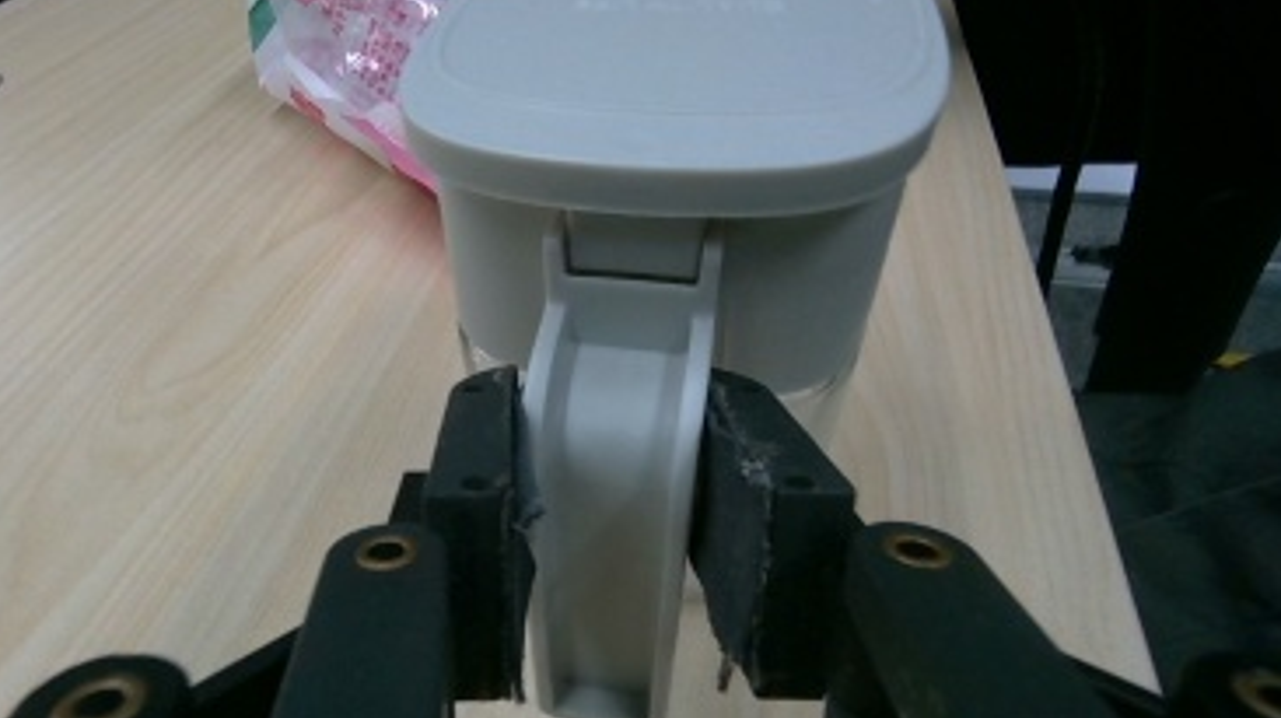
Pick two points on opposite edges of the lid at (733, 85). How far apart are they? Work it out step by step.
Actual size ≈ 6.0 cm
Edge pixels: (404, 85), (946, 85)
Size in pixels = 946 - 404 = 542 px
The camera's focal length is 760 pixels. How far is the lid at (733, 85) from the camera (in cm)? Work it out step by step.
Distance from the camera = focal length * actual size / size in pixels = 760 * 6.0 / 542 = 8.4 cm
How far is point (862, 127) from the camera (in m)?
0.078
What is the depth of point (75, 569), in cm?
18.5
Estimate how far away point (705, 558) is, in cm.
9.0
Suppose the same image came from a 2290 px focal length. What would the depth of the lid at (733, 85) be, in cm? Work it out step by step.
Distance from the camera = focal length * actual size / size in pixels = 2290 * 6.0 / 542 = 25.4 cm
